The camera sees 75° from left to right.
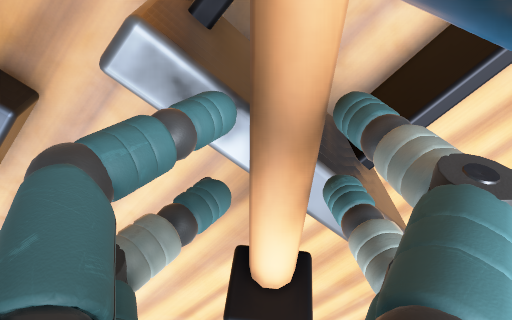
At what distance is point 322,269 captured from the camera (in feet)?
1.349

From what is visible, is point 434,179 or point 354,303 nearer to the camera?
point 434,179

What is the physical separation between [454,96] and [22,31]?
300mm

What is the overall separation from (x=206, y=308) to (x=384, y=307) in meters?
0.443

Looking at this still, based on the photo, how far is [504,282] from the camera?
0.163ft

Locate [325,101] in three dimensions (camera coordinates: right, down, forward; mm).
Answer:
(23, -19, 110)

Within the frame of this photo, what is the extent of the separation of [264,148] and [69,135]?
0.235 meters

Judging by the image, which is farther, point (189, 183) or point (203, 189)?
point (189, 183)

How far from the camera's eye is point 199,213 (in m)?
0.119

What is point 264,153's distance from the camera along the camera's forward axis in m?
0.123

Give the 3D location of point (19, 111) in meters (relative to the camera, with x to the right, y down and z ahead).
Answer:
(-0.170, -0.035, 0.238)

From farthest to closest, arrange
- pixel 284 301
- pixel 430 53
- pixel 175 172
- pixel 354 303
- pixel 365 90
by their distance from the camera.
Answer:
pixel 354 303 > pixel 175 172 > pixel 365 90 > pixel 430 53 > pixel 284 301

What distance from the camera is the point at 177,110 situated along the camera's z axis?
0.097 metres

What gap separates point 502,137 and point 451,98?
141 mm

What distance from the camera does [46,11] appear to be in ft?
0.758

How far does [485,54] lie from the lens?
20.4 centimetres

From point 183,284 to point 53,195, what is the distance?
1.277 feet

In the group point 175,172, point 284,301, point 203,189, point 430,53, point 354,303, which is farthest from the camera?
point 354,303

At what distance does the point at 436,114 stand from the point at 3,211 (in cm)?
39.9

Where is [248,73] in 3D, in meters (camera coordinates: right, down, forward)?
(-0.004, -0.048, 0.183)

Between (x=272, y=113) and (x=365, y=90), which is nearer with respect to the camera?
(x=272, y=113)

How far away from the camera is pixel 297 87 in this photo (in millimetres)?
100

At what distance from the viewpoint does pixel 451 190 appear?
0.223ft
